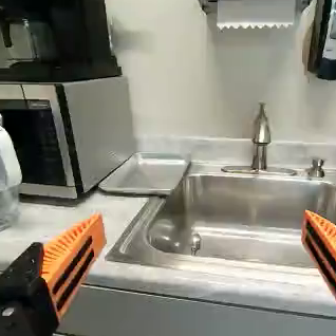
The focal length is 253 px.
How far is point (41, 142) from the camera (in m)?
0.612
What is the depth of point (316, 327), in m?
0.431
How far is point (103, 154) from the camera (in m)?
0.771
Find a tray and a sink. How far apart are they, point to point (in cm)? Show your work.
Tray: pixel (146, 174), depth ≈ 84.8 cm
Sink: pixel (249, 224), depth ≈ 87.6 cm
Offset in the image plane ≈ 39.3 cm
Depth offset = 87.6 − 84.8 = 2.8 cm
Straight-line distance = √(offset in the image plane² + depth offset²) = √(39.3² + 2.8²) = 39.4 cm
